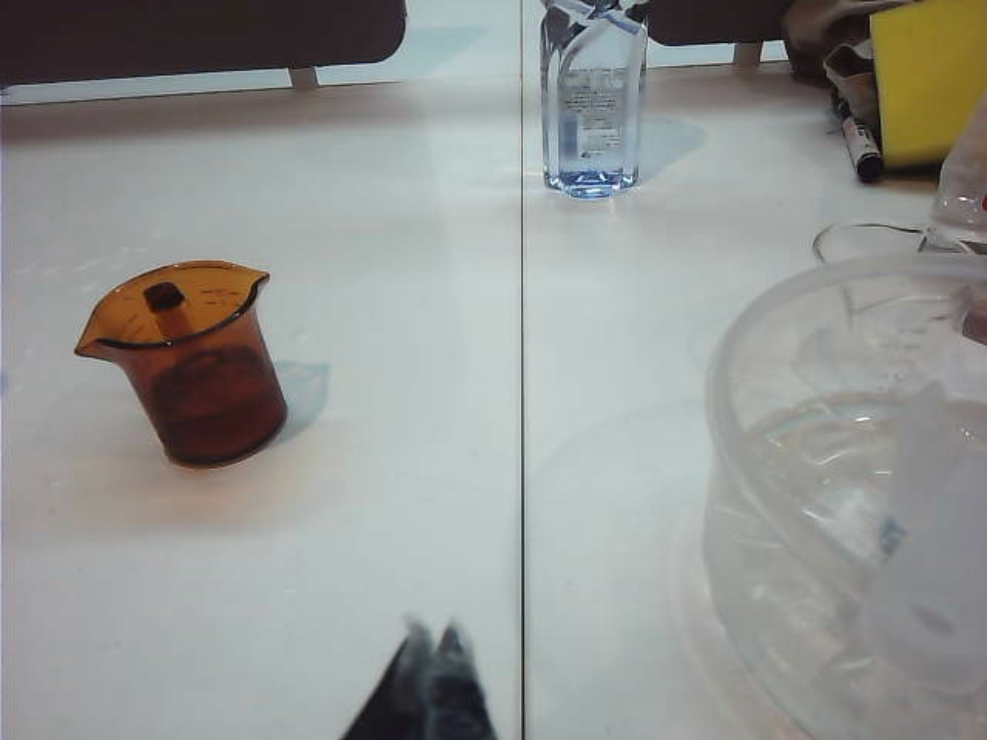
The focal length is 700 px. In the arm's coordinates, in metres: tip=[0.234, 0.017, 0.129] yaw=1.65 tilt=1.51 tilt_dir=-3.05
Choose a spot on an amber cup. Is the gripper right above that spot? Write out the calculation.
Amber cup: at (193, 363)
Spot straight below the gripper: below the picture
Offset right in the picture ≈ -0.109 m
Offset up in the picture ≈ 0.146 m
Picture right, in the arm's axes = (cos(yaw), sin(yaw)) = (cos(1.65), sin(1.65)) = (-0.079, 0.997)
Picture up, in the arm's axes = (-sin(yaw), cos(yaw)) = (-0.997, -0.079)
Move = offset right × picture right + offset up × picture up = -0.109 × (-0.079, 0.997) + 0.146 × (-0.997, -0.079) = (-0.137, -0.120) m
Target = tip + move = (0.234, 0.017) + (-0.137, -0.120) = (0.097, -0.103) m
Length of the move = √((-0.137)² + (-0.120)²) = 0.182 m
Lined up (within 0.02 m)? 0.182 ≥ 0.02, so no
